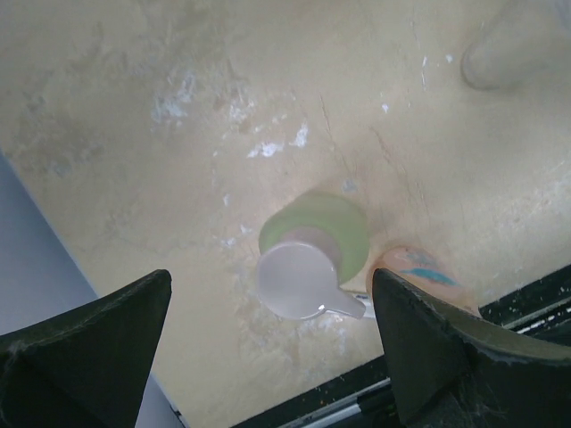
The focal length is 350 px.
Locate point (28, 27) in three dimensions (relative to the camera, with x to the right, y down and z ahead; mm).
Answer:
(-301, -219, 396)

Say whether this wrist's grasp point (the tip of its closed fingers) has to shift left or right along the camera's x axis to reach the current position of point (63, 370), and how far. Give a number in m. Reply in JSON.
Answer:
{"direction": "left", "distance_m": 0.042}

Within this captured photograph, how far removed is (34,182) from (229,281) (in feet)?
0.914

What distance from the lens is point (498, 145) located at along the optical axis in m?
0.329

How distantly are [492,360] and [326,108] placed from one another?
320mm

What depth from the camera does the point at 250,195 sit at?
1.252ft

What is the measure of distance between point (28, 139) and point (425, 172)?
18.35 inches

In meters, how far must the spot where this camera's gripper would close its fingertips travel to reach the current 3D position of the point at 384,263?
0.183

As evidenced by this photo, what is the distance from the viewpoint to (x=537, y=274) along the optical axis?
13.48 inches

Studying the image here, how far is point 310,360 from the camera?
403mm

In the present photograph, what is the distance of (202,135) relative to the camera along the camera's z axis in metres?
0.380

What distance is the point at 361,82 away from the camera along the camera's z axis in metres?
0.341

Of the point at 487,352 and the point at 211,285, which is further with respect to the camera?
the point at 211,285

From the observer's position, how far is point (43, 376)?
7.0 cm

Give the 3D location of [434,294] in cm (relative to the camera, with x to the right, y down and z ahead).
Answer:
(9.8, 5.3, 23.4)

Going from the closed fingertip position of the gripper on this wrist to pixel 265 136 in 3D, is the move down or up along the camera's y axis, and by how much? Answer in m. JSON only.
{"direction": "up", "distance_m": 0.110}

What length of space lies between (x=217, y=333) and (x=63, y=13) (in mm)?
406

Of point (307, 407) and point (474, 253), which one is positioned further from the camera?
point (307, 407)

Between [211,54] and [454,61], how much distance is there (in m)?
0.241

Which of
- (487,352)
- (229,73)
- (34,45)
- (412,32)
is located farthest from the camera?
(34,45)

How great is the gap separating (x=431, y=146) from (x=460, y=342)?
0.300 meters

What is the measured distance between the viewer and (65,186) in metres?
0.423

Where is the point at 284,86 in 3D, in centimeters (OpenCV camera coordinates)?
(-0.6, -13.3, 35.5)

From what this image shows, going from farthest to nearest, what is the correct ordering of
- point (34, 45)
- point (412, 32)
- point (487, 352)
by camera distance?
point (34, 45) > point (412, 32) > point (487, 352)

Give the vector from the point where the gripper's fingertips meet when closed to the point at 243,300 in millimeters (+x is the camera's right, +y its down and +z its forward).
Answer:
(-46, 73, 257)

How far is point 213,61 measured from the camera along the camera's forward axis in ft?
1.194
